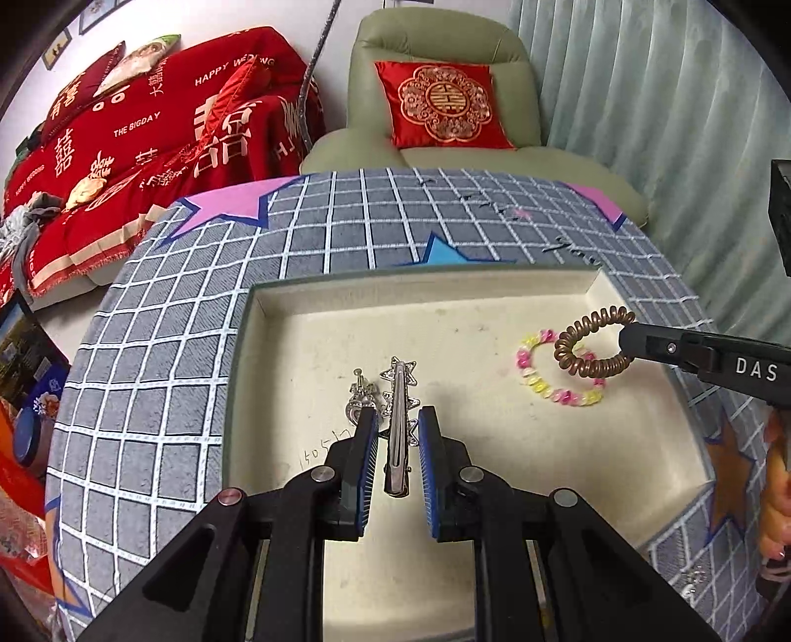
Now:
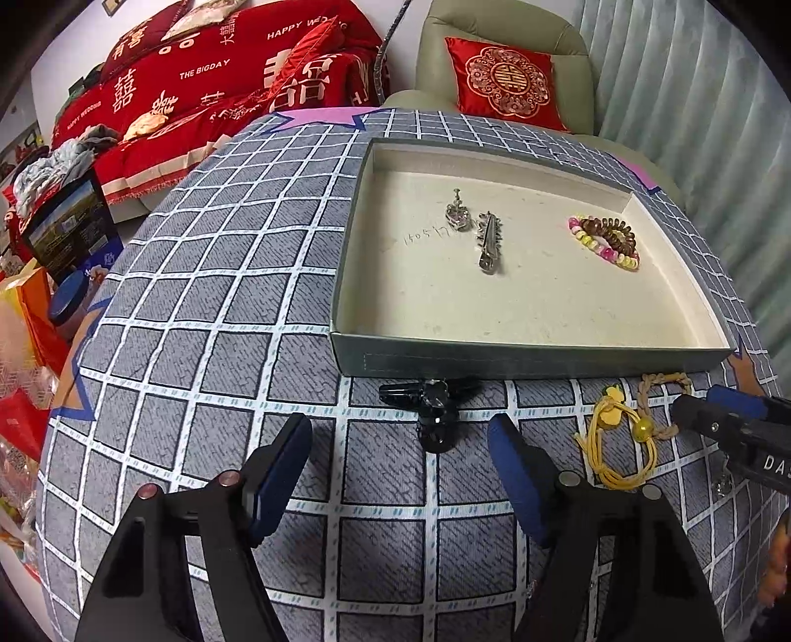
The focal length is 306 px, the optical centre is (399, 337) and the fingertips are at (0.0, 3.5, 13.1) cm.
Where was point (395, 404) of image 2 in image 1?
out of view
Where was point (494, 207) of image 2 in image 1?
[416, 355]
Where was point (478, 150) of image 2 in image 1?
[389, 272]
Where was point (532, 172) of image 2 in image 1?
[469, 281]
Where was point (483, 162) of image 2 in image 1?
[402, 284]
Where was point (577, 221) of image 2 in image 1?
[528, 357]
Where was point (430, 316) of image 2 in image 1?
[335, 567]
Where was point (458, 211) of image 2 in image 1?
[361, 402]
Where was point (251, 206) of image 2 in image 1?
[147, 390]
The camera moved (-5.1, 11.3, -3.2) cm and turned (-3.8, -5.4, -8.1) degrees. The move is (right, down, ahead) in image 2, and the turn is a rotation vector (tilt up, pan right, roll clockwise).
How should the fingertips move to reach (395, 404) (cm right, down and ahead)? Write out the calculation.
In image 1: out of view, so can't triangulate
Depth ≈ 13.2 cm
Right of the camera = (x - centre x) × depth / focal length = (395 - 399) × 13.2 / 306 = -0.2 cm
Down from the camera = (y - centre y) × depth / focal length = (404 - 337) × 13.2 / 306 = 2.9 cm
Offset = (right, down, depth) - fingertips = (-0.2, 2.9, 13.2) - (0.0, 3.5, 13.1) = (-0.2, -0.6, 0.1) cm
Between the fingers? yes
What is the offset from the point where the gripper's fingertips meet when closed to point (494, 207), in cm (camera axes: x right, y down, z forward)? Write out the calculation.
In image 1: (416, 355)
Lens distortion: too large to triangulate
Depth ≈ 22.4 cm
Right of the camera ≈ 7.7 cm
Down from the camera ≈ -10.7 cm
Offset = (right, down, depth) - fingertips = (7.7, -10.7, 22.4) - (0.0, 3.5, 13.1) = (7.7, -14.2, 9.3) cm
Between the fingers? no
